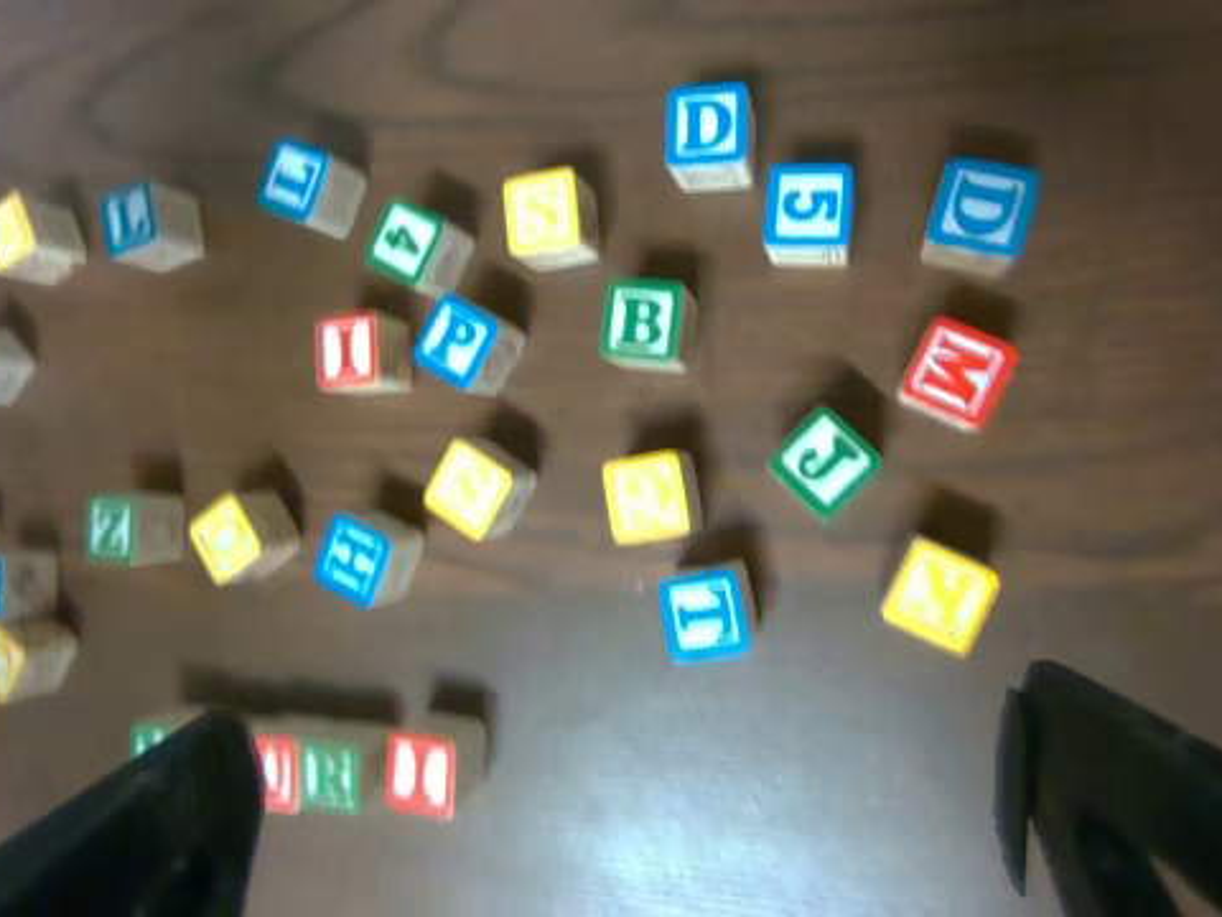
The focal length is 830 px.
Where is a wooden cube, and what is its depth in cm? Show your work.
Location: (34, 240)
Edge pixels: (17, 278), (46, 202)
Span in the image = √((46 − 17)² + (278 − 202)²) = 81 px
Real span ≈ 4.1 cm
Depth = focal length × real span ÷ span in the image = 830 × 4.1 ÷ 81 = 42.0 cm
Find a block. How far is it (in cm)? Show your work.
Location: (943, 589)
Edge pixels: (896, 575), (986, 617)
Span in the image = √((986 − 896)² + (617 − 575)²) = 99 px
Real span ≈ 3.2 cm
Depth = focal length × real span ÷ span in the image = 830 × 3.2 ÷ 99 = 26.8 cm
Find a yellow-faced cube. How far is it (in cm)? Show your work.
Location: (650, 482)
Edge pixels: (607, 505), (697, 489)
Span in the image = √((697 − 607)² + (505 − 489)²) = 91 px
Real span ≈ 3.5 cm
Depth = focal length × real span ÷ span in the image = 830 × 3.5 ÷ 91 = 31.9 cm
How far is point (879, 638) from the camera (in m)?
0.315
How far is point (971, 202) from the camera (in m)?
0.281
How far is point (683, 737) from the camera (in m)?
0.336
